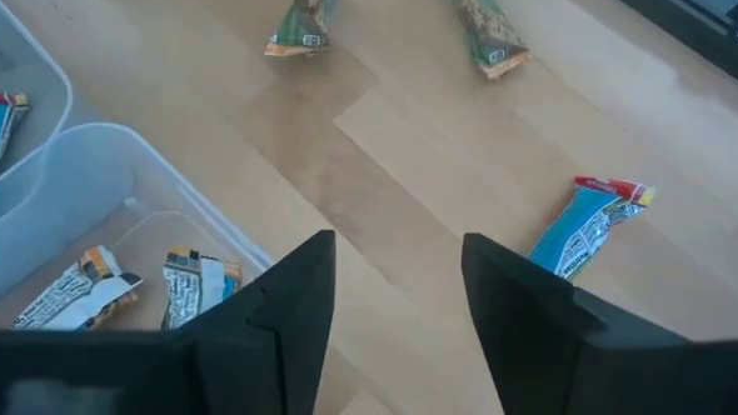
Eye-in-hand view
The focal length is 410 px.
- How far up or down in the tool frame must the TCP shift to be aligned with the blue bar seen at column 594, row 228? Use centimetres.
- down by 4.0 centimetres
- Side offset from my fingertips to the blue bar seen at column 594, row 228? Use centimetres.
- right by 11.5 centimetres
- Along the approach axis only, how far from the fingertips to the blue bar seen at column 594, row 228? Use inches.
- 4.0 inches
